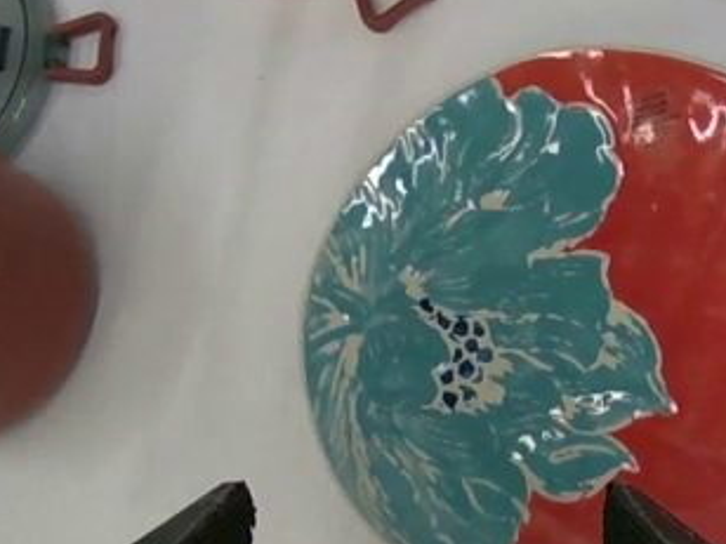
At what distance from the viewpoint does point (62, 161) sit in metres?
0.491

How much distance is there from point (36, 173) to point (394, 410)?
0.248 metres

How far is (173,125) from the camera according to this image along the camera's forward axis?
46.8 centimetres

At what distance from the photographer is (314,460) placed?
383 mm

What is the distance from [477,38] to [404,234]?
0.098 m

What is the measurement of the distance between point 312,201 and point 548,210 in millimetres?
112

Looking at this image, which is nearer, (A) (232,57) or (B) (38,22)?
(A) (232,57)

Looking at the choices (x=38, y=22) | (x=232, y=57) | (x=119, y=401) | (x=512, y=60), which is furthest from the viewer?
(x=38, y=22)

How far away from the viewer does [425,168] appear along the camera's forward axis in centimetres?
38.1

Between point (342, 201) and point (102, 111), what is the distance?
15.1 centimetres

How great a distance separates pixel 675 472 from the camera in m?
0.312

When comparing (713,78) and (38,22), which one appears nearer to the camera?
(713,78)

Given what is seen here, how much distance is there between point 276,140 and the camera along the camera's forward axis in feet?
1.443

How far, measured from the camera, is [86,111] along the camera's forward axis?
1.620 feet

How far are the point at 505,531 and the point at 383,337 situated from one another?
0.092 meters

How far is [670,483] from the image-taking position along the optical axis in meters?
0.312

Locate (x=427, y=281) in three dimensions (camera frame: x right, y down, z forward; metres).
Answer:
(0.027, 0.004, 0.374)

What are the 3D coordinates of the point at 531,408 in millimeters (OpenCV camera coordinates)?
(64, 52, 342)

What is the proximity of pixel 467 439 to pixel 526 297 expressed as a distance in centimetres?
5.9

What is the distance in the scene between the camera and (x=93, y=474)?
1.398 feet

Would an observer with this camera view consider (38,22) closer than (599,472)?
No

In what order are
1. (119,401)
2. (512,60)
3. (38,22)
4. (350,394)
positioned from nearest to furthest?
(350,394), (512,60), (119,401), (38,22)

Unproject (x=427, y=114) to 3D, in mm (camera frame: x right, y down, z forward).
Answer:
(27, -63, 380)
